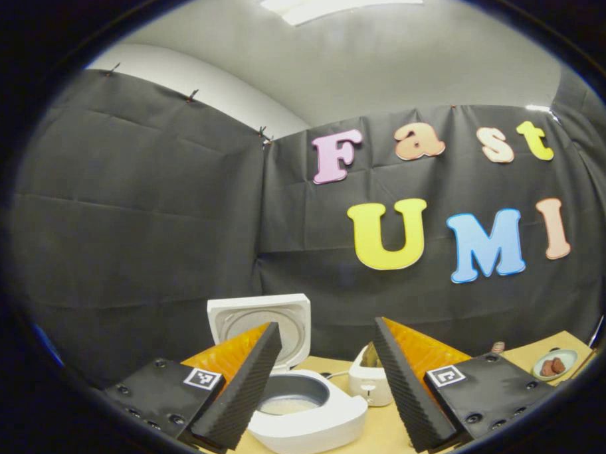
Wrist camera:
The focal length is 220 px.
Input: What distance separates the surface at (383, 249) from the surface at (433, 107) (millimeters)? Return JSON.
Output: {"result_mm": 938}
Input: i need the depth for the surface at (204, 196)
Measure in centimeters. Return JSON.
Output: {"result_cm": 96.3}
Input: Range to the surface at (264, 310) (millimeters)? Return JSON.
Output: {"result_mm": 459}
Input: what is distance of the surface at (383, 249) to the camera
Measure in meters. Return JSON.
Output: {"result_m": 0.842}
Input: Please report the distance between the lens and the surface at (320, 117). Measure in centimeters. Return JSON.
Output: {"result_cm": 286.2}
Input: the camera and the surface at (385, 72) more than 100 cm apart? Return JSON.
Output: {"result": true}
